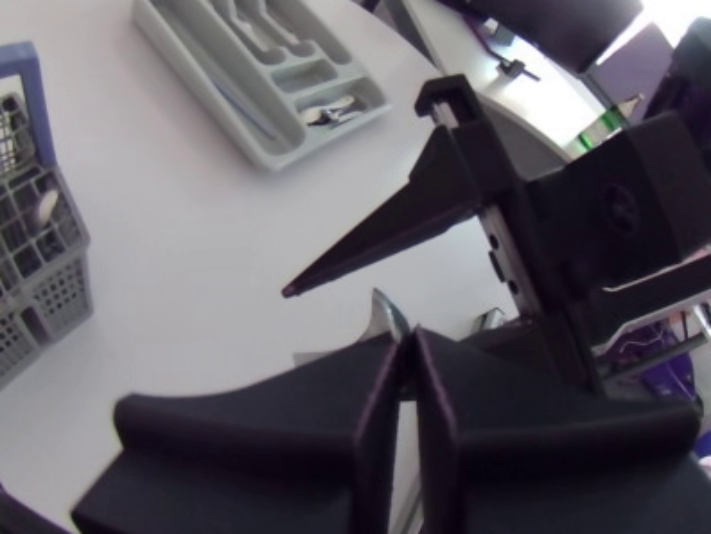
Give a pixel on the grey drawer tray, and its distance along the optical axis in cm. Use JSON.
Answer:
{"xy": [272, 58], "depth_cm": 50.2}

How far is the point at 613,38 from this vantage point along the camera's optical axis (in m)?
1.176

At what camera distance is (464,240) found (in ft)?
1.910

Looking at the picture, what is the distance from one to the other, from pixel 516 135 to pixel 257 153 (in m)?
0.859

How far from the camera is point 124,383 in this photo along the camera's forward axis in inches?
11.04

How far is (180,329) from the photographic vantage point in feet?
1.070

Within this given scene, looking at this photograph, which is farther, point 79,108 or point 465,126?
point 79,108

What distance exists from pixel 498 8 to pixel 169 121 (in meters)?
1.057

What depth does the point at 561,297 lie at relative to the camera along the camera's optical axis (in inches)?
5.28

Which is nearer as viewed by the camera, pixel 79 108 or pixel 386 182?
pixel 79 108

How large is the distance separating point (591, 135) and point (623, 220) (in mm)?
1418

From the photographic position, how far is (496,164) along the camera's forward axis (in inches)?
5.36

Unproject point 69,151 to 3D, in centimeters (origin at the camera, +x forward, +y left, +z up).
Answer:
(32.6, 29.5, 10.6)

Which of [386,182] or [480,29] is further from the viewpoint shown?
[480,29]

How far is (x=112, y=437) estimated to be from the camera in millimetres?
255

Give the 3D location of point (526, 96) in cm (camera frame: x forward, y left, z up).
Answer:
(110.3, -52.5, 52.9)

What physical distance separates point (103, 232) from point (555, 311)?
0.358 metres

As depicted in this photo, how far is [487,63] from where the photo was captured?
3.447ft
